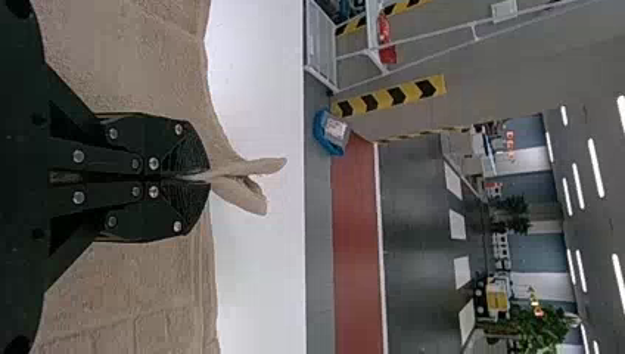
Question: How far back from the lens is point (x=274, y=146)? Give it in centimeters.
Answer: Around 43.4 cm.

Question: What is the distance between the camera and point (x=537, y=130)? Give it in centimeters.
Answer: Estimated at 1270.8 cm.

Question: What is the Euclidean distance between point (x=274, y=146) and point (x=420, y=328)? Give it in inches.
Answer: 154.0 in

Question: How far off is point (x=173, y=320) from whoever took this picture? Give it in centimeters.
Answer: About 27.0 cm from the camera.

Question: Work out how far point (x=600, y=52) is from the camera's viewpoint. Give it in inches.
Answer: I'd estimate 63.9 in.

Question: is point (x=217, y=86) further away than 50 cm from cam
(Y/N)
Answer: N.

